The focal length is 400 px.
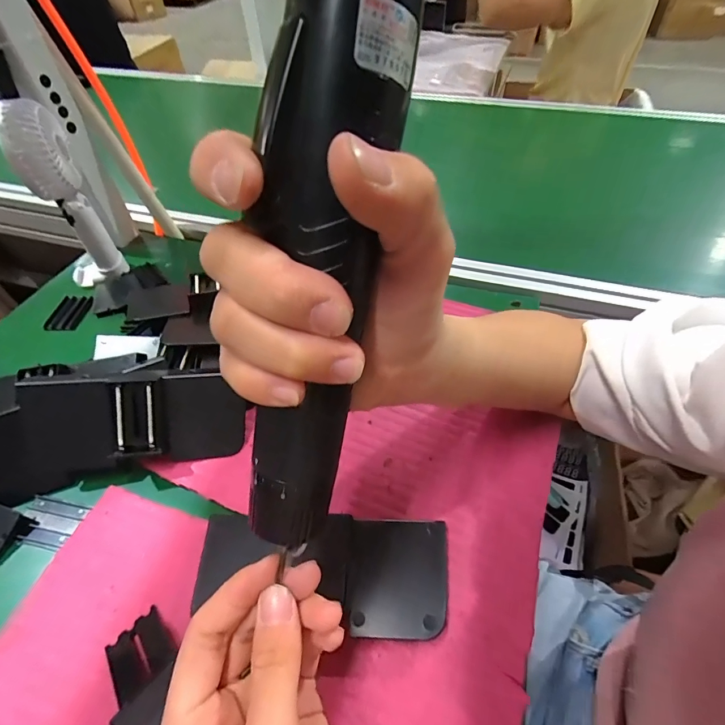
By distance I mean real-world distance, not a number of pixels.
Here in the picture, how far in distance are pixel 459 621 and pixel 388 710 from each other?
2.50 inches

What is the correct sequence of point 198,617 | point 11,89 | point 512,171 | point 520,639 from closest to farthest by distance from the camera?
1. point 198,617
2. point 520,639
3. point 11,89
4. point 512,171

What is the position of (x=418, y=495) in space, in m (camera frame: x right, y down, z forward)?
(0.044, 0.104, 0.314)

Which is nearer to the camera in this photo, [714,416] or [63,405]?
[714,416]

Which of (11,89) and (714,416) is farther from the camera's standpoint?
(11,89)

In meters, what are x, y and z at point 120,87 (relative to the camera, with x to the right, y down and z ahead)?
(-0.614, -0.699, 1.026)

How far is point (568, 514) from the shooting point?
919 mm

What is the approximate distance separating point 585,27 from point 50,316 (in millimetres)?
1171

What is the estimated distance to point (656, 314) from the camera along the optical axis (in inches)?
11.21

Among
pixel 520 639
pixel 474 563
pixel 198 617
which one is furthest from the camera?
pixel 474 563

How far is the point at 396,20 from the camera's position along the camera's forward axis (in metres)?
0.103

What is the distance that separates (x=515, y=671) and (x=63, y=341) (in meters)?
0.510

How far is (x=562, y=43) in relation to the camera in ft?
3.032

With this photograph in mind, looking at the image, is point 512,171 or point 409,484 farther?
point 512,171

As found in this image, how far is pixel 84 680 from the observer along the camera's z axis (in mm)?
245

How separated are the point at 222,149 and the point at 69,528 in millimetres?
331

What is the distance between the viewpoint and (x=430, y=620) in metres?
0.243

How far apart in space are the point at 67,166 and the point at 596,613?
685 millimetres

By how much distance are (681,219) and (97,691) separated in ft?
5.192

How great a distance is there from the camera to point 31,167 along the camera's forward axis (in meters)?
0.384

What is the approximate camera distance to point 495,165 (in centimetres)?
106.5

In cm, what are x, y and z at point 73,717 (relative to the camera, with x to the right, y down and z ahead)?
(-16.8, 20.7, 23.5)

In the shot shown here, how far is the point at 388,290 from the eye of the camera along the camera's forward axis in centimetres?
14.0
